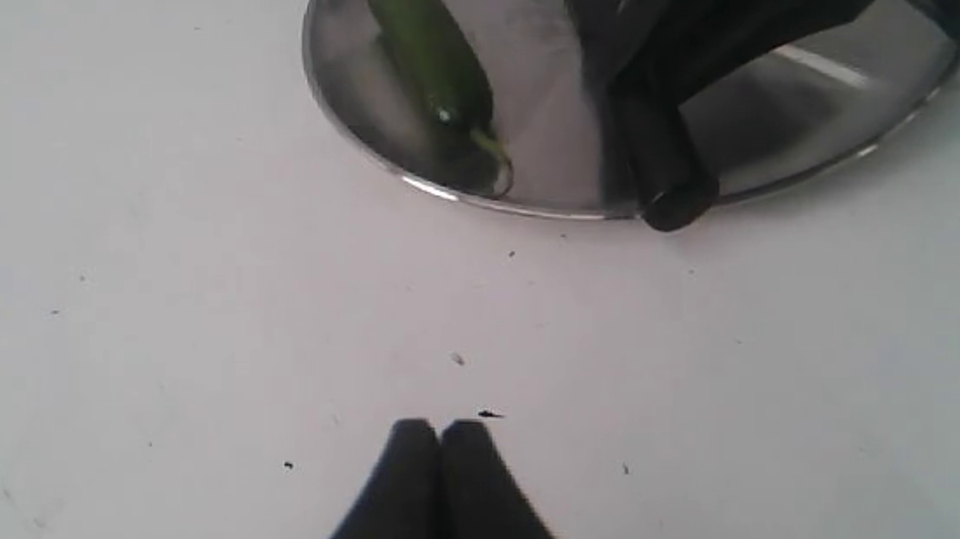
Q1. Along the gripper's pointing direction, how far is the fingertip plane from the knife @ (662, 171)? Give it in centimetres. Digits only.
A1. 15.7

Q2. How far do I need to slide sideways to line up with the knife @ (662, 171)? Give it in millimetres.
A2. 70 right

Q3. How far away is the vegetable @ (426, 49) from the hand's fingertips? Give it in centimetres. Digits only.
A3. 23.7

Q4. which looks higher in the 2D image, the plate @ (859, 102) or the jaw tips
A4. The plate @ (859, 102)

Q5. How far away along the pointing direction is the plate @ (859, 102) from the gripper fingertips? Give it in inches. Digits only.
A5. 7.9

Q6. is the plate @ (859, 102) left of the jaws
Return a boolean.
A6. False

